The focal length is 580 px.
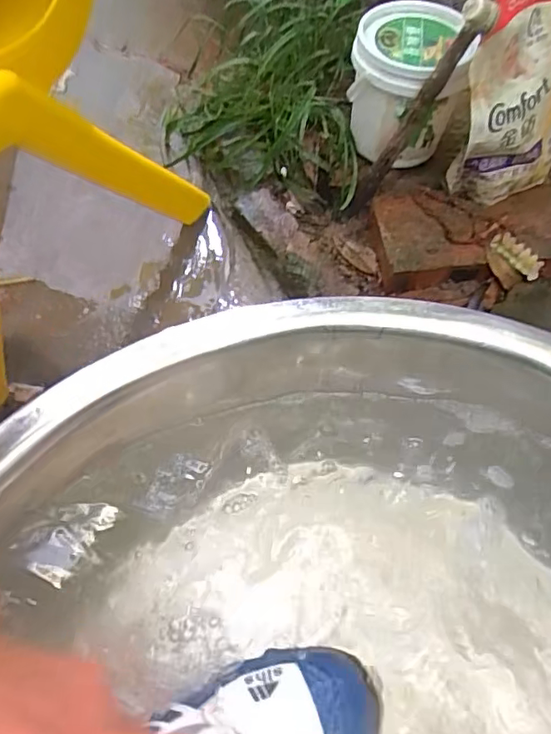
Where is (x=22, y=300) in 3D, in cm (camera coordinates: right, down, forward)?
(-26.6, -7.0, 60.4)

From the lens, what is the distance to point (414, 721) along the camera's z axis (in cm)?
38.4

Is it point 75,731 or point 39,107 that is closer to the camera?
point 75,731

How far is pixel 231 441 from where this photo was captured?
44.8 cm

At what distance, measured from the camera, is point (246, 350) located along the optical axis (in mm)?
432

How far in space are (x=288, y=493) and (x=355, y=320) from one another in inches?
5.42

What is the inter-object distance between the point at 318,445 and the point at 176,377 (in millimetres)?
123

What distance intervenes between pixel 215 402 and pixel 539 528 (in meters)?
0.258

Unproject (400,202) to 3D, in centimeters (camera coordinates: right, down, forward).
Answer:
(14.0, -18.5, 64.9)

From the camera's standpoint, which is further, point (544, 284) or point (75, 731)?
point (544, 284)

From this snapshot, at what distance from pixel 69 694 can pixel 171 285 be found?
0.439 metres

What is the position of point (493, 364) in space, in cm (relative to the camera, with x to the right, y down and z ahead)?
(16.3, -0.2, 43.7)

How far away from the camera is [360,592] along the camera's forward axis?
41.3 centimetres

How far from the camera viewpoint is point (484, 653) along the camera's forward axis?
0.393 meters

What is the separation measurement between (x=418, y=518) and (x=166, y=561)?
0.184m

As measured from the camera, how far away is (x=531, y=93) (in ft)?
1.758

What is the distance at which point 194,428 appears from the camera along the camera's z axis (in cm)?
45.0

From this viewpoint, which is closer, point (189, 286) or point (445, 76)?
point (445, 76)

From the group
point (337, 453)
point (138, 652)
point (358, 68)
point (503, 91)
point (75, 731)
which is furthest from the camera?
point (358, 68)

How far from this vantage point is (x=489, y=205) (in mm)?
646

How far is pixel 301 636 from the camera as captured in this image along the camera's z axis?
0.403 metres

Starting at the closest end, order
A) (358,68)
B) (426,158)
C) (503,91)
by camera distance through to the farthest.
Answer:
(503,91), (358,68), (426,158)

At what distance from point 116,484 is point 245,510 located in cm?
9.5
